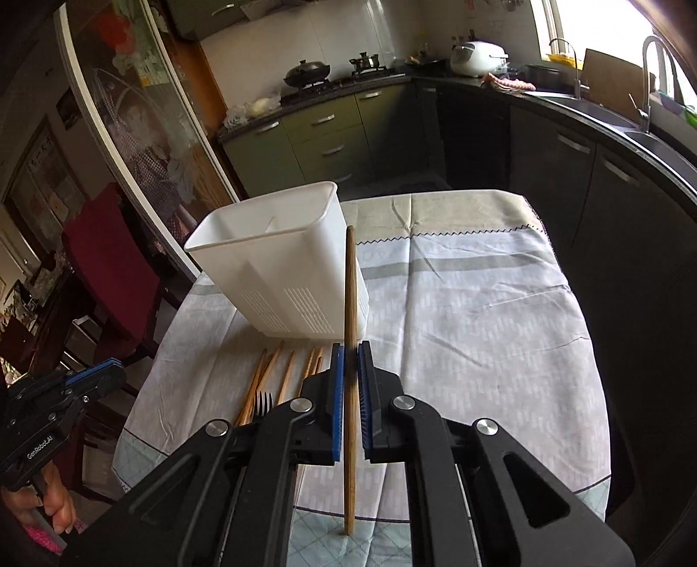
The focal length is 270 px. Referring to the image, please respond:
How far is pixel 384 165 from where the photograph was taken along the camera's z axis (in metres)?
1.699

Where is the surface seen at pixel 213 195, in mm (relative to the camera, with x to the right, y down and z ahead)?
(-699, -490, 1235)

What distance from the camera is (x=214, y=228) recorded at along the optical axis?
24.8 cm

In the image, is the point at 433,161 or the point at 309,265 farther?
the point at 433,161

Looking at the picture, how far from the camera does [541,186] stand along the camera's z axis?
716mm

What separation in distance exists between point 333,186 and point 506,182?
1071 millimetres

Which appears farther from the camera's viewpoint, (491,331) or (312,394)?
(491,331)

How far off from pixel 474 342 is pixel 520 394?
7.3 centimetres

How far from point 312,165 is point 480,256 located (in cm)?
155.9

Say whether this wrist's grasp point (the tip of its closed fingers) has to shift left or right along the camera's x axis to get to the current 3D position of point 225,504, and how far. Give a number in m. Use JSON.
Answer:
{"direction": "left", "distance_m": 0.032}

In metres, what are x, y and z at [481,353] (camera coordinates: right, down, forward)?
(0.133, 0.065, 0.236)

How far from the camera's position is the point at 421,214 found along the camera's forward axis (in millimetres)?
400

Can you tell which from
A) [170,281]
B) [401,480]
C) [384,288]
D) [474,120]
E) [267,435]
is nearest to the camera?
[267,435]

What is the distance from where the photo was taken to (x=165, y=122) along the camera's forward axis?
824mm

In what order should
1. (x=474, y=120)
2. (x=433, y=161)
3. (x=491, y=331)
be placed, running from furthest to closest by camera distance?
(x=433, y=161) → (x=474, y=120) → (x=491, y=331)

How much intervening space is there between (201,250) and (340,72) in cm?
210.5

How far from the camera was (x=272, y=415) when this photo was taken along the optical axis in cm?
7.4

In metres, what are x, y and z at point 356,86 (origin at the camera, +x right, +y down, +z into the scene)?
(0.064, -1.205, 1.273)

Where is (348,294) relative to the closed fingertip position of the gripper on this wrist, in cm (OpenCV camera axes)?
(0.0, -3.3, 0.4)

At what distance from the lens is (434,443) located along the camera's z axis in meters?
0.063

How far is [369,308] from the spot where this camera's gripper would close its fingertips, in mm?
186

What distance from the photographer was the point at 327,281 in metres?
0.212

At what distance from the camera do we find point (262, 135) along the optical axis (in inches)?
54.91

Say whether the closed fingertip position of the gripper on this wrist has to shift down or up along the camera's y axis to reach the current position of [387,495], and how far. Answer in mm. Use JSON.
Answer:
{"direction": "down", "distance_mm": 138}

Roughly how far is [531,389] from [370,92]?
1.694 meters

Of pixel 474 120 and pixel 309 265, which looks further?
pixel 474 120

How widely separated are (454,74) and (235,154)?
54.81 inches
